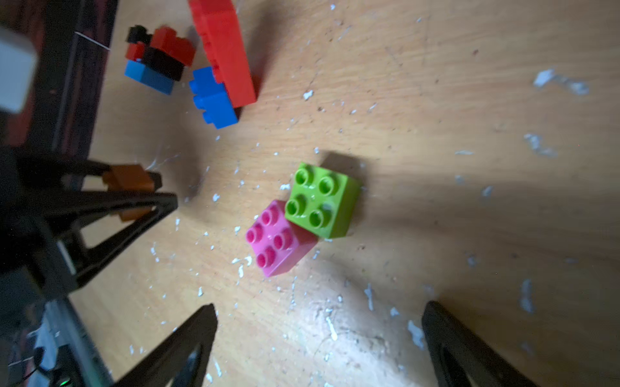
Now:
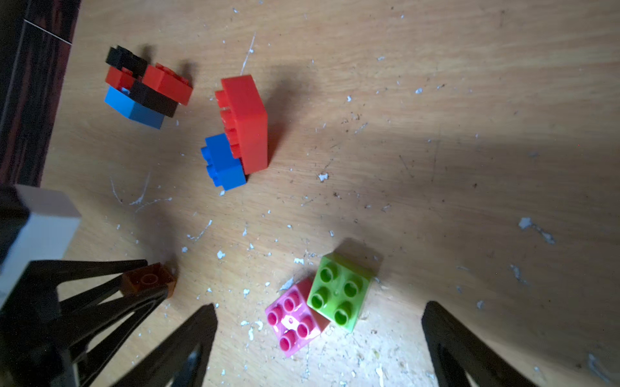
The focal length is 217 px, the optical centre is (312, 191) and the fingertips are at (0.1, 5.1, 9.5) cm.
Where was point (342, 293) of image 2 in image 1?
[318, 195]
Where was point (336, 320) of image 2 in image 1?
[311, 222]
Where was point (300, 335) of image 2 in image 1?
[276, 247]
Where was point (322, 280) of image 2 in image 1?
[297, 184]
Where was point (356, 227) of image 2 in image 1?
[341, 137]
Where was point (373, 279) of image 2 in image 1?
[359, 189]
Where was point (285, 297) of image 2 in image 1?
[263, 212]
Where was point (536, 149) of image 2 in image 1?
out of view
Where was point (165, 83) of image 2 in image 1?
[168, 41]
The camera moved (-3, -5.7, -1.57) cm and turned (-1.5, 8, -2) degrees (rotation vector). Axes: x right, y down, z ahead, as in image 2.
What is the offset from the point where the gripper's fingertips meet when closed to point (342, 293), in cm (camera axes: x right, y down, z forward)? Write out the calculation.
Same point in image 1: (318, 195)
Lens distortion: small
Corrected for the turn = (318, 195) rotated by (1.5, -8, 2) degrees = (288, 189)
Parallax in y = 189 - 293 = -104 px
Pixels from centre = 189 - 191 = -2 px
Depth = (focal length × move down - pixels from centre × move ahead) / parallax = (217 × (-5.7) - (-2) × (-1.57)) / (-104) = (-1236.9 - 3.14) / (-104) = -1240.04 / (-104) = 11.9 cm
Right of the camera ≈ 1.6 cm
Down from the camera ≈ 5.2 cm
From the fingertips = (right, down, depth) - fingertips = (1.6, 5.2, 11.9) - (0.1, 5.1, 9.5) = (1.5, 0.1, 2.4) cm
Between the fingers? no
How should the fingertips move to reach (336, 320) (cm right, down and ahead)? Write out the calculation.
Same point in image 1: (311, 222)
Lens distortion: small
Corrected for the turn = (311, 222) rotated by (1.5, -8, 2) degrees = (280, 216)
Parallax in y = 216 - 320 = -104 px
Pixels from centre = 216 - 191 = 25 px
Depth = (focal length × move down - pixels from centre × move ahead) / parallax = (217 × (-5.7) - 25 × (-1.57)) / (-104) = (-1236.9 - (-39.25)) / (-104) = -1197.65 / (-104) = 11.5 cm
Right of the camera ≈ 1.3 cm
Down from the camera ≈ 6.4 cm
From the fingertips = (right, down, depth) - fingertips = (1.3, 6.4, 11.5) - (0.1, 5.1, 9.5) = (1.2, 1.3, 2.0) cm
Between the fingers? no
